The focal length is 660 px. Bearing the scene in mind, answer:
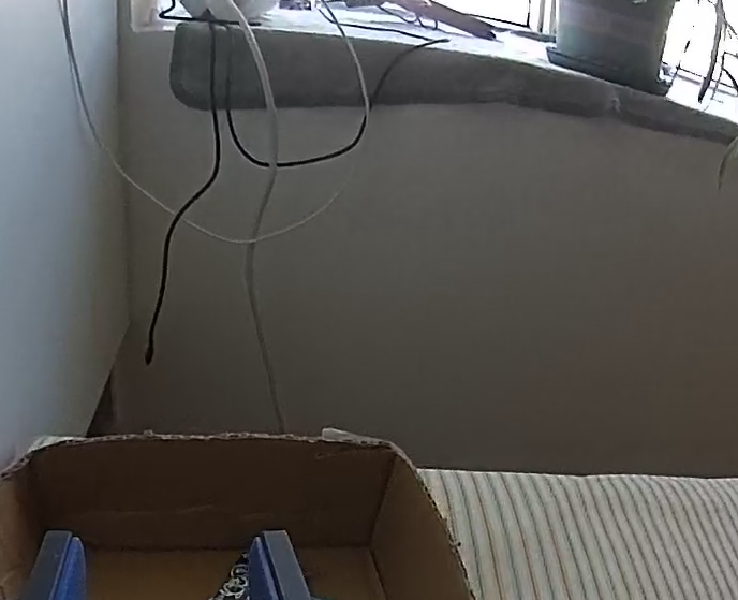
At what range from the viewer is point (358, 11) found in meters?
0.921

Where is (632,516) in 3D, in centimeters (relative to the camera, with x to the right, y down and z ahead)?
(16.3, 11.8, 35.6)

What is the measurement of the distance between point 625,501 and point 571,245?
35.3cm

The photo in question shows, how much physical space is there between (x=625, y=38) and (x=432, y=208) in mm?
294

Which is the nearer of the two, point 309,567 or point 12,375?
point 309,567

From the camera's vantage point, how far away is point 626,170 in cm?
65.0

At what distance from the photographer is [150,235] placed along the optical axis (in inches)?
24.26

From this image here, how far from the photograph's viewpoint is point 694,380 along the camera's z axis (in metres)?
0.764

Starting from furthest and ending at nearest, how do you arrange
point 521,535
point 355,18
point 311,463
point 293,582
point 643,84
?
point 355,18 → point 643,84 → point 521,535 → point 311,463 → point 293,582

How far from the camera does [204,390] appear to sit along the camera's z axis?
664mm

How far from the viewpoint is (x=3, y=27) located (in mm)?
292

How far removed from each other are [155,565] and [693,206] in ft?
2.165

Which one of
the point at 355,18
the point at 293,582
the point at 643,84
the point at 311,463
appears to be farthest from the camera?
the point at 355,18

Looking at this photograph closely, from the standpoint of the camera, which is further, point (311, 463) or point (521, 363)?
point (521, 363)

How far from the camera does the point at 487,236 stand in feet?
2.139

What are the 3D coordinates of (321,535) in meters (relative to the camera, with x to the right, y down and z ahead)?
(-0.019, 0.107, 0.290)

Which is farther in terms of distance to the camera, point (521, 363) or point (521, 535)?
point (521, 363)

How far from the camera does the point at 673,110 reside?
63.6cm

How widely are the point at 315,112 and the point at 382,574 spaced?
0.426 meters

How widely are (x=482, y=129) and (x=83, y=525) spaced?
0.504 metres

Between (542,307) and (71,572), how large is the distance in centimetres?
64.4

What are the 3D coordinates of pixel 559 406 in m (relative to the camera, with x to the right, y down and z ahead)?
(0.226, 0.114, 0.743)

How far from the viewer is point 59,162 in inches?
15.87
